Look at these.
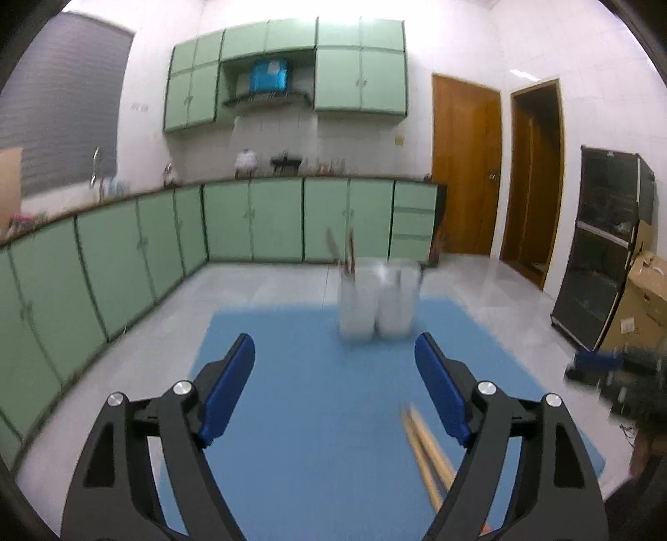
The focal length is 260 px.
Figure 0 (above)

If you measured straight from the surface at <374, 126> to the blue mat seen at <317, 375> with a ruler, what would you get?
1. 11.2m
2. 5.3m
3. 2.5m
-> 3
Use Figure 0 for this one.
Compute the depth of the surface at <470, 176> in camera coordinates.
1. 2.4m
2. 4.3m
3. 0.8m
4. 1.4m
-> 1
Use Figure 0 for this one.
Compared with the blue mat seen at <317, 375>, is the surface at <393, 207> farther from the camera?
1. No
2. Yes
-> 2
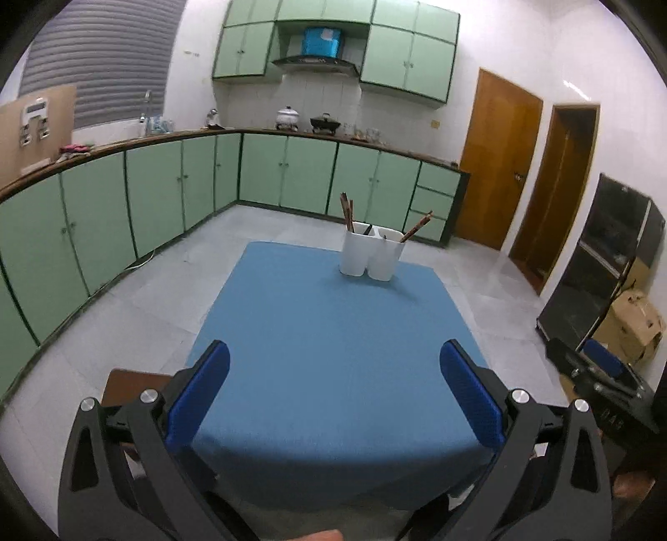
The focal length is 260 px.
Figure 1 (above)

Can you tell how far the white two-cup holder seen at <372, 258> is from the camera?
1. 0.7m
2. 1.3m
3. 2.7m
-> 1
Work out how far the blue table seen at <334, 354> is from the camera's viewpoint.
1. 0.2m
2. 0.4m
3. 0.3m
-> 2
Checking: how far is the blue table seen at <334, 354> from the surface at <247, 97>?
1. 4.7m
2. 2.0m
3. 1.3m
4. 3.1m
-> 4
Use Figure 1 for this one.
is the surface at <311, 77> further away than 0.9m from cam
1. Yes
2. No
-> 1
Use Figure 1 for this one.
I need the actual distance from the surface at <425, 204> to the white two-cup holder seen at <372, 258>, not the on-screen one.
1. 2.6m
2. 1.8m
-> 2
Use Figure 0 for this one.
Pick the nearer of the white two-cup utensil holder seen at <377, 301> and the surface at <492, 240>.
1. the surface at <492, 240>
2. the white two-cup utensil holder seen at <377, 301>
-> 2
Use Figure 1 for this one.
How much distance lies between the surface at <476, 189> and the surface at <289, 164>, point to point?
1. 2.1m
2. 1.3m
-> 1
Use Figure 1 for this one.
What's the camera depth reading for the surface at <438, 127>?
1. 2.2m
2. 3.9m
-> 1
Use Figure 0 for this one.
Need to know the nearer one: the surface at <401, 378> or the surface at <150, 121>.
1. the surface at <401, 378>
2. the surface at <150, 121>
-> 1
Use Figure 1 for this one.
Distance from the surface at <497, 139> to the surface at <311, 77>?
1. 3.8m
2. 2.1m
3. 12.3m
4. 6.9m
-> 2
